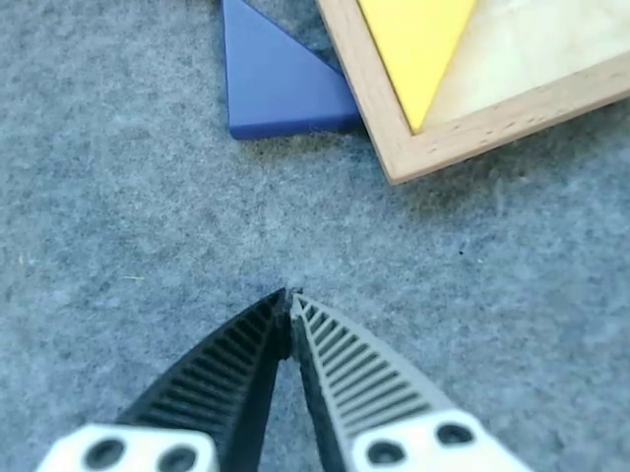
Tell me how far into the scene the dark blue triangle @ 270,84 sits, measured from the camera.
About 13.0 cm from the camera.

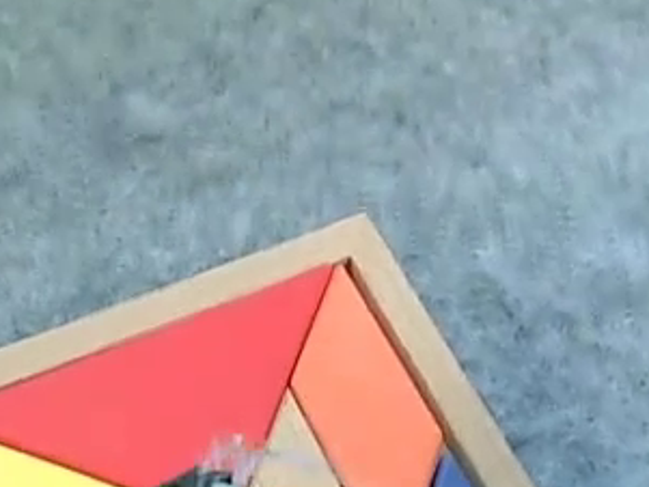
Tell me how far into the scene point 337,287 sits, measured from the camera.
About 23.4 cm from the camera.

